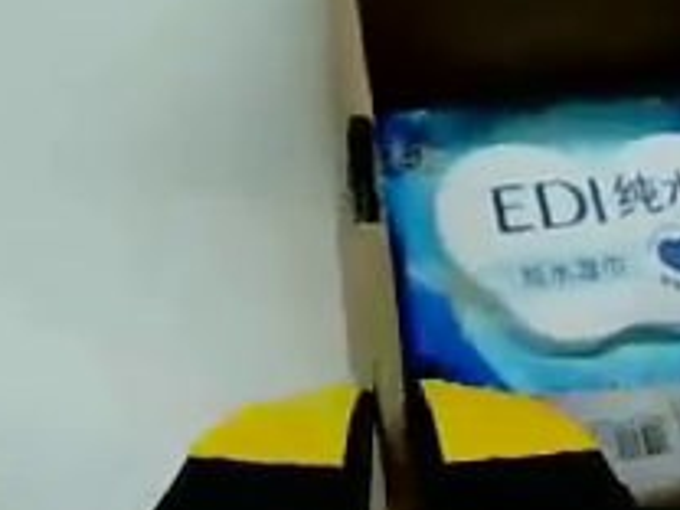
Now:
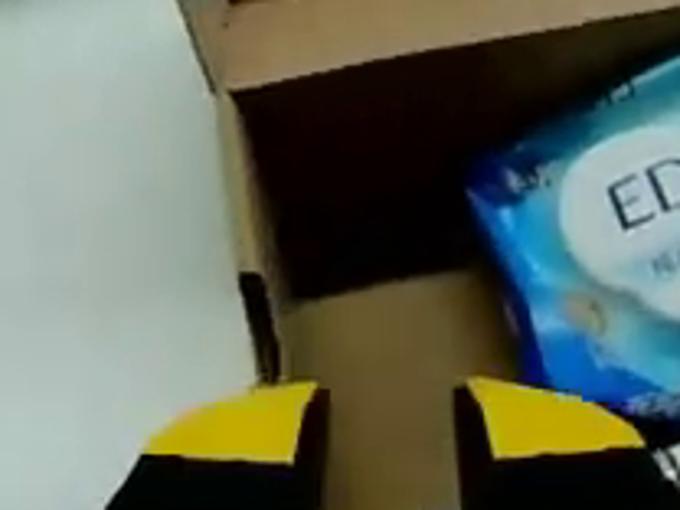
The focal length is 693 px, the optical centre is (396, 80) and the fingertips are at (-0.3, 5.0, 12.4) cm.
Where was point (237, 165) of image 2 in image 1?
[348, 26]
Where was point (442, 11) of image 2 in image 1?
out of view
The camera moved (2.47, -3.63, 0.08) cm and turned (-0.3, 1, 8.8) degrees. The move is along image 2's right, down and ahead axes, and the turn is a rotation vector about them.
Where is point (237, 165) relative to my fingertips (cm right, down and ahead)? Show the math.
Match in image 1: (348, 26)
Lens distortion: small
Corrected for the turn = (348, 26) rotated by (0.3, -1, -8.8) degrees = (328, 31)
Disparity in y = 31 - 165 = -134 px
Pixels from centre = 31 - 80 = -49 px
Depth = (focal length * move down - pixels from centre * move ahead) / disparity = (693 * (-3.63) - (-49) * 0.08) / (-134) = (-2515.59 - (-3.92)) / (-134) = -2511.67 / (-134) = 18.7 cm
Right of the camera = (x - centre x) * depth / focal length = (237 - 396) * 18.7 / 693 = -4.3 cm
Down from the camera = (y - centre y) * depth / focal length = (165 - 80) * 18.7 / 693 = 2.3 cm
From the fingertips = (right, down, depth) - fingertips = (-4.3, 2.3, 18.7) - (-0.3, 5.0, 12.4) = (-4.0, -2.7, 6.3) cm
Would closing now pinch that exact spot? no
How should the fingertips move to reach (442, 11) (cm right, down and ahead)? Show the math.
Match in image 1: out of view, so can't triangulate
Estimated depth ~ 25.9 cm
Right of the camera = (x - centre x) * depth / focal length = (442 - 396) * 25.9 / 693 = 1.7 cm
Down from the camera = (y - centre y) * depth / focal length = (11 - 80) * 25.9 / 693 = -2.6 cm
From the fingertips = (right, down, depth) - fingertips = (1.7, -2.6, 25.9) - (-0.3, 5.0, 12.4) = (2.0, -7.6, 13.5) cm
Would closing now pinch that exact spot? no
